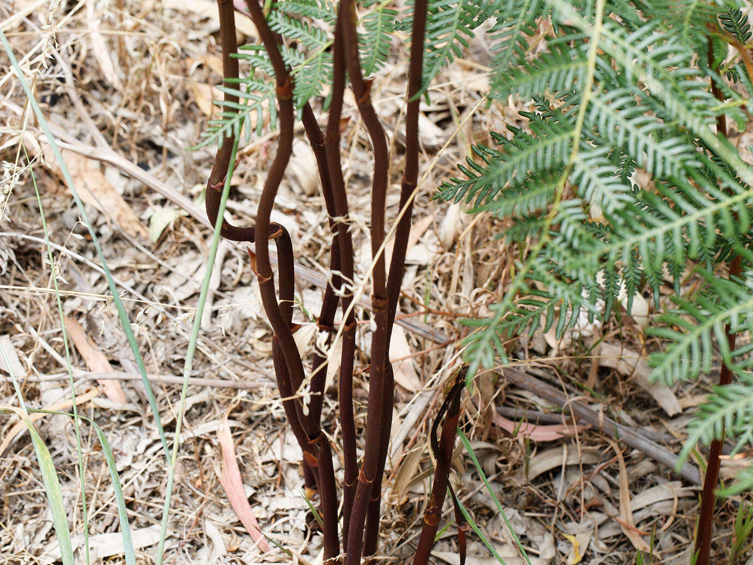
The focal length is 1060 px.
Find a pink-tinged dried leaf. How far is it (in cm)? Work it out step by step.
Position in the image: (238, 487)
Opposite edges: (219, 424), (261, 551)
Apparent size = √((261 - 219)² + (551 - 424)²) = 134 px
Real size ≈ 10.8 cm
Depth = focal length · real size / apparent size = 1060 · 10.8 / 134 = 85.4 cm
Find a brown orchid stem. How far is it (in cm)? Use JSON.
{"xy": [716, 446], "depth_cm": 69.8}
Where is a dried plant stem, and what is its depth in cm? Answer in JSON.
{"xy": [328, 336], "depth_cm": 73.7}
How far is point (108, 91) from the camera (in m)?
1.09
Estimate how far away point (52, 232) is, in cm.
100.6
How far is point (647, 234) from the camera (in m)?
0.54
